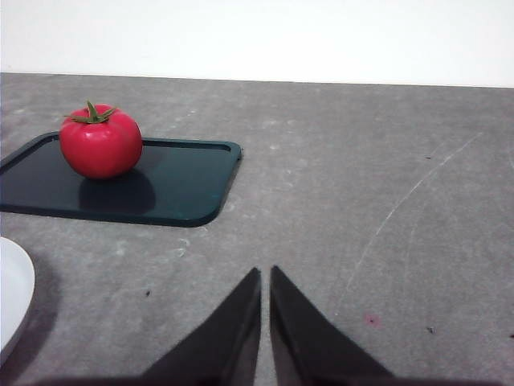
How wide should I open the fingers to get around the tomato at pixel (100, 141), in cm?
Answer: That'd be about 7.7 cm.
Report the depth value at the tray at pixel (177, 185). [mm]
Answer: I'd say 381 mm.
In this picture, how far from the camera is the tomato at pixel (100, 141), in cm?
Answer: Close to 35.5 cm.
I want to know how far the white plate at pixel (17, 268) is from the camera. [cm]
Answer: It's about 26.9 cm away.
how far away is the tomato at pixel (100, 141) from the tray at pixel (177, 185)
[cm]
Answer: Straight line: 8.5 cm.
